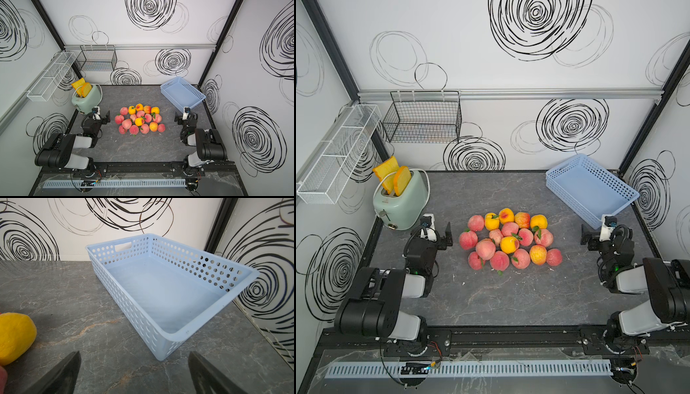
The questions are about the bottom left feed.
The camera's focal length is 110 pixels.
Measured from the fingertips, the rounded yellow peach at pixel (5,337) is 18 cm away.
